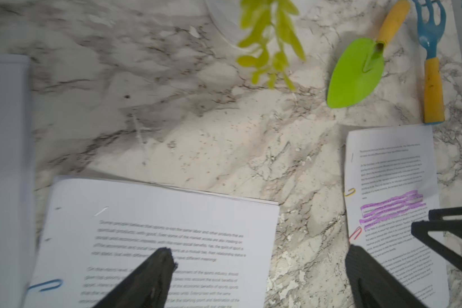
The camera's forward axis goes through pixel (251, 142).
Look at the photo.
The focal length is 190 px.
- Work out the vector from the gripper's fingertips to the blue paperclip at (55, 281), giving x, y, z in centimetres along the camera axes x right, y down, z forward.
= (-16.8, 5.4, 6.4)
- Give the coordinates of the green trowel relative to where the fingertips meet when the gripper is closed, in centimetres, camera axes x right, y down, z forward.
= (13.7, -14.1, 16.1)
